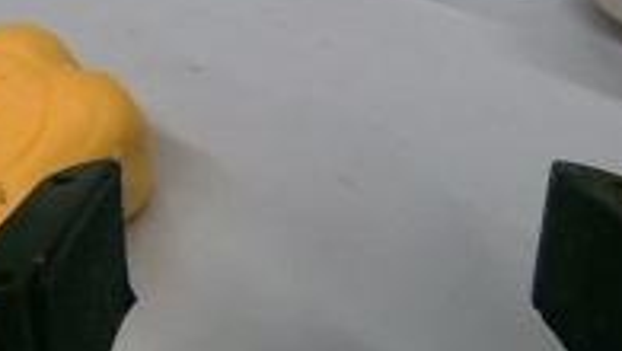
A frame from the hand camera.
**Of point x=218, y=84 and point x=569, y=307, which lies nearer to the camera?**
point x=569, y=307

**Point x=129, y=234 and point x=43, y=272: which of them is farther from the lens?**
point x=129, y=234

**the depth at point x=161, y=244? Report lengths in inches. Just the number.**
6.0

